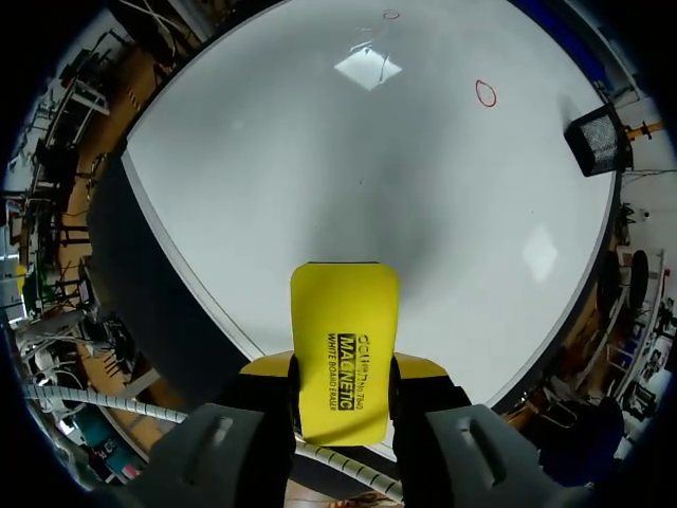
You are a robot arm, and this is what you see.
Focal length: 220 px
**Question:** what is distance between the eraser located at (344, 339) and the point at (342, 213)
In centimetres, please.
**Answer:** 10.1cm

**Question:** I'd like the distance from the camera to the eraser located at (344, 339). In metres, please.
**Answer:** 0.096m

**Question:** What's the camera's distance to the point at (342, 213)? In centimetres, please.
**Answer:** 16.8cm

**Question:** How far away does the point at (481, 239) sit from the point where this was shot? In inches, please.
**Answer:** 6.5in

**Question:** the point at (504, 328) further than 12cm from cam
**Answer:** yes

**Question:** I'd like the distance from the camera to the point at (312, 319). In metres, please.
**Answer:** 0.097m

